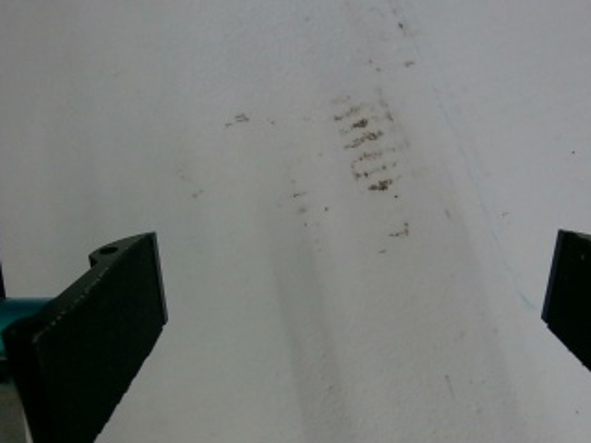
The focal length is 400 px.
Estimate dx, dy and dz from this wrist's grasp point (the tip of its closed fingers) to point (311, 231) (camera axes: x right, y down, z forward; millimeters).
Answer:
(-3, 0, 145)

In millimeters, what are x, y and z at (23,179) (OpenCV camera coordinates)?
(-172, -26, 259)

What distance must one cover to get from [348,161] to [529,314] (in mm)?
152

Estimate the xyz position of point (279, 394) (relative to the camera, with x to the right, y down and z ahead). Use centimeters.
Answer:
(-0.9, 10.2, 23.6)

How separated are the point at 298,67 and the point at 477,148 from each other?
0.137 metres

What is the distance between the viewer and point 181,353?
0.240 metres

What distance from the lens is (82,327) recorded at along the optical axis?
0.229ft

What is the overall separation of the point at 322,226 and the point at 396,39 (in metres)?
0.150

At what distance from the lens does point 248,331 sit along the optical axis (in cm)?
24.3

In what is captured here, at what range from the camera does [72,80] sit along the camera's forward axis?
0.275m

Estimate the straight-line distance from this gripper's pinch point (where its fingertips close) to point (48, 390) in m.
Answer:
0.074

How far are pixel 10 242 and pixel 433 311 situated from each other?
264mm

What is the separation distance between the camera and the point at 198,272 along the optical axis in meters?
0.250

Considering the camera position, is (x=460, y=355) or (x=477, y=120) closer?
(x=460, y=355)

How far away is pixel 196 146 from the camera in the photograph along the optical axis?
0.876ft

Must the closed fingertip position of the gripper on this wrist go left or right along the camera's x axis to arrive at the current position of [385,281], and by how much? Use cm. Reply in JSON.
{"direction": "right", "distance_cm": 4.4}

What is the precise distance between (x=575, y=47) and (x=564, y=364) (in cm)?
23.1

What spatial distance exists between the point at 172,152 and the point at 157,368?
13.4cm

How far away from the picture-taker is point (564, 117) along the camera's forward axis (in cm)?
28.0

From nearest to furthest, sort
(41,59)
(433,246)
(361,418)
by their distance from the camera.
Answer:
(361,418) → (433,246) → (41,59)

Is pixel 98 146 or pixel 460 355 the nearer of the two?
pixel 460 355

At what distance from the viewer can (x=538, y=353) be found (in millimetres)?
245

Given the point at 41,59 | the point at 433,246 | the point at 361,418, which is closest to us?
the point at 361,418

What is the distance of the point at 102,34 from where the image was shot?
28.3 centimetres

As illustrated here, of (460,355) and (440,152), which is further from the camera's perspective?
(440,152)

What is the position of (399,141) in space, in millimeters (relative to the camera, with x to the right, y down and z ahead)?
(71, -55, 272)

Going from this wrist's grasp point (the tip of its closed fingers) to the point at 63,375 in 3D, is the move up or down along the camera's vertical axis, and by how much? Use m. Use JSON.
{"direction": "down", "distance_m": 0.018}
